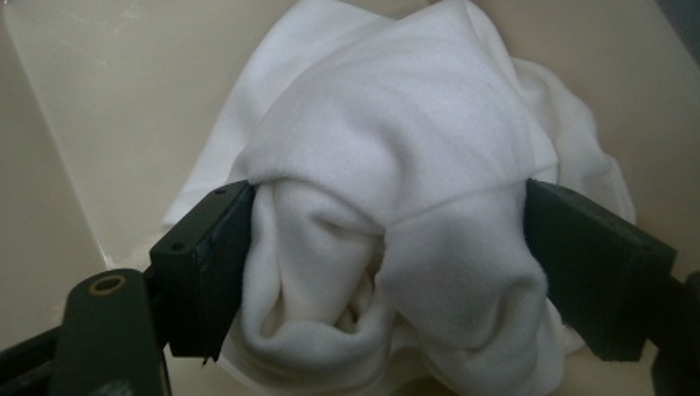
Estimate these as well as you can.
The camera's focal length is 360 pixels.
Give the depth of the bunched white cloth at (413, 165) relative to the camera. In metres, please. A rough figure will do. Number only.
0.08
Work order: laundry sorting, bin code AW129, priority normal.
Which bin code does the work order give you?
AW129
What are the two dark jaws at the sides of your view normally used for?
Gripping and holding objects
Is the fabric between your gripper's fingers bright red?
No, it's white.
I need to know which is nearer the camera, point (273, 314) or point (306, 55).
point (273, 314)
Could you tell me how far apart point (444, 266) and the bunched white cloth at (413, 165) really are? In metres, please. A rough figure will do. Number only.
0.02
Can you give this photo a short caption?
Gripper fingers around soft fabric
